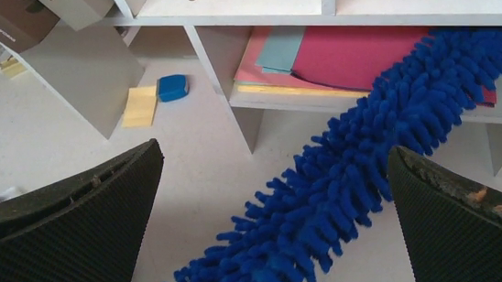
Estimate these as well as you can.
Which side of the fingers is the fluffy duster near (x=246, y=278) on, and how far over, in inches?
0.7 left
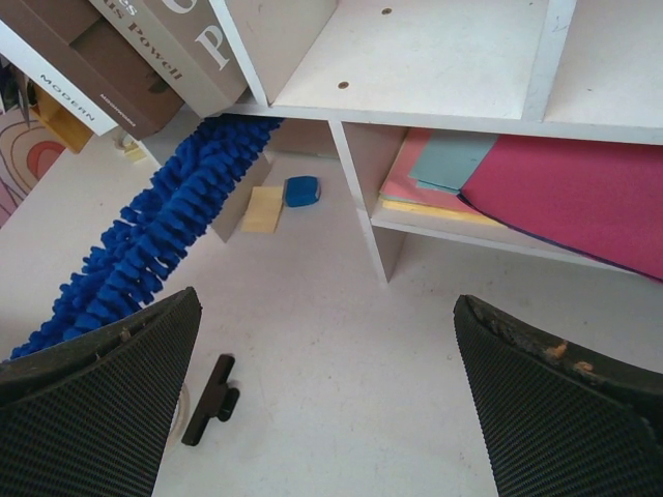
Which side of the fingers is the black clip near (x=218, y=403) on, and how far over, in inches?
4.8 left
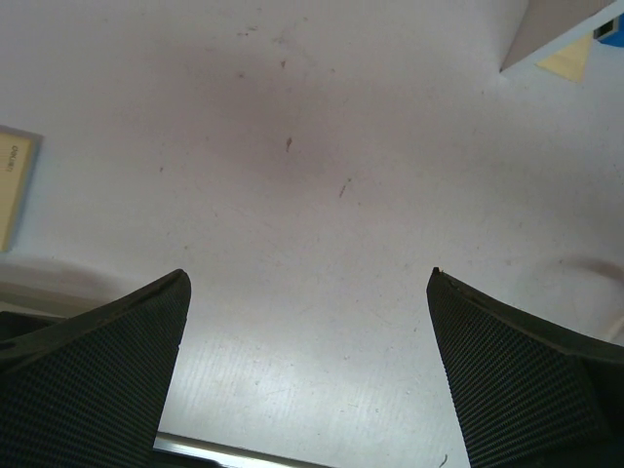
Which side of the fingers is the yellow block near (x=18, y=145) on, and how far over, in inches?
7.5 left
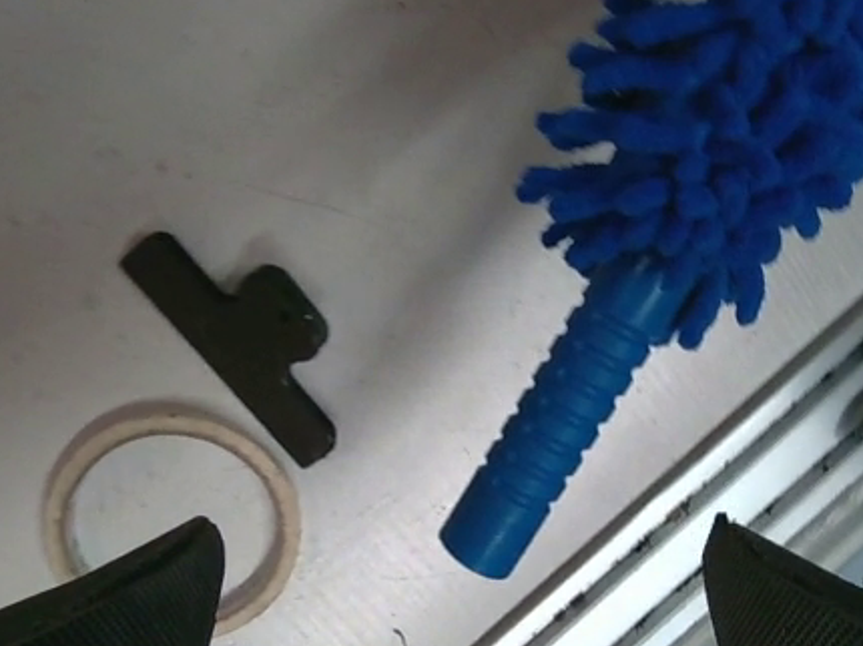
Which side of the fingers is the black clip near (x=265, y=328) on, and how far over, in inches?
2.8 left
